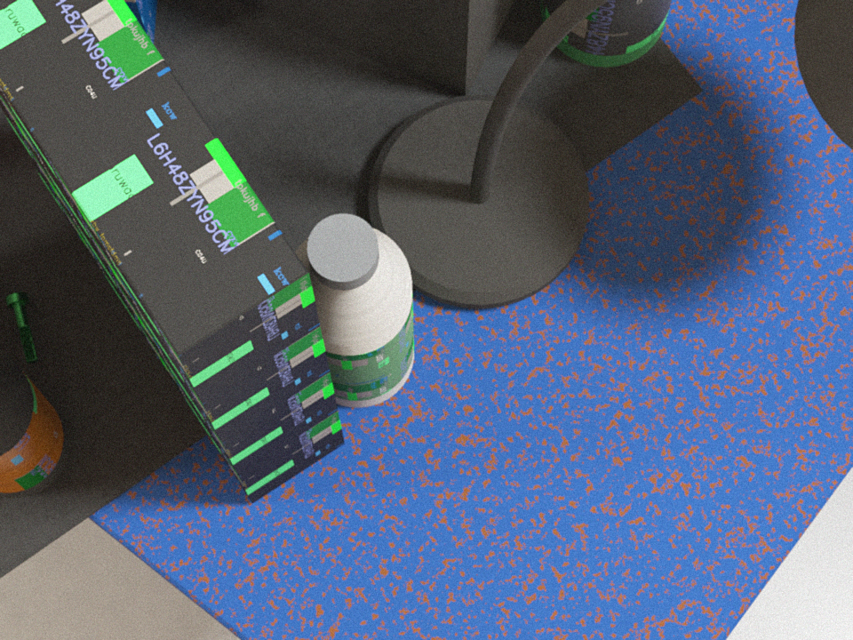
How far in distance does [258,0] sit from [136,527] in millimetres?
282

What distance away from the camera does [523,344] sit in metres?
1.006

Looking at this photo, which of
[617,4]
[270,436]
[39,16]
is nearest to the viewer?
[39,16]

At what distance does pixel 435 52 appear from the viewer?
0.996 metres

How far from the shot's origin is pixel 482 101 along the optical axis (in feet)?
3.344

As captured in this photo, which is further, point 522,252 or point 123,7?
point 522,252

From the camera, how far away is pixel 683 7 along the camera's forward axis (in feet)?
3.459

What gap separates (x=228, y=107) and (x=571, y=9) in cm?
30.3

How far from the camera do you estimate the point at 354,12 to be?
99.5 cm

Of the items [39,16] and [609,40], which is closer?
[39,16]

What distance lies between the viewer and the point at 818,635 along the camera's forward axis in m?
1.773

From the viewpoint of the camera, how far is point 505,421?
995mm

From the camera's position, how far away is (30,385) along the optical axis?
907 millimetres

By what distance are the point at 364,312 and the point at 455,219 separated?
156 mm

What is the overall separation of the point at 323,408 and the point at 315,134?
0.194m

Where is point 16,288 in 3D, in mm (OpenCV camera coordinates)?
(-210, -16, 1012)

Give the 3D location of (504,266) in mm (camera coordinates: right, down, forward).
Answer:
(39, -27, 996)
